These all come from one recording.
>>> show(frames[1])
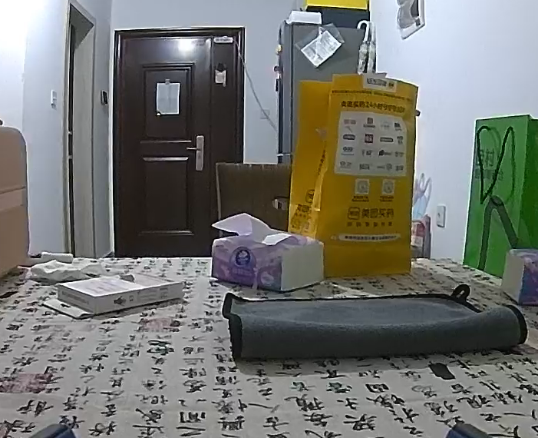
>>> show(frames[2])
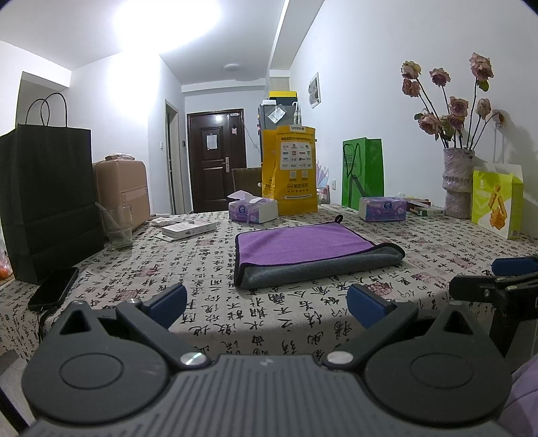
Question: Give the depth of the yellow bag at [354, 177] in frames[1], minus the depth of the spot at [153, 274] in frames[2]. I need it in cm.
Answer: 41.6 cm

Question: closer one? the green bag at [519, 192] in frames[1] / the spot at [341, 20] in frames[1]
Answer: The green bag at [519, 192] in frames[1]

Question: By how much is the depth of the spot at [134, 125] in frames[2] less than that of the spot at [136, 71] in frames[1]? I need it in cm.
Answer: 233.8 cm

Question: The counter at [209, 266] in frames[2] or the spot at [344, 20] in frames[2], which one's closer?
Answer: The counter at [209, 266] in frames[2]

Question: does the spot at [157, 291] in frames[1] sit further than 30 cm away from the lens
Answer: Yes

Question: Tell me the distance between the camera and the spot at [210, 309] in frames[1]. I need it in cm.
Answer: 65.9 cm

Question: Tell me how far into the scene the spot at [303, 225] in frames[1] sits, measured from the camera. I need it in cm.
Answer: 90.0 cm

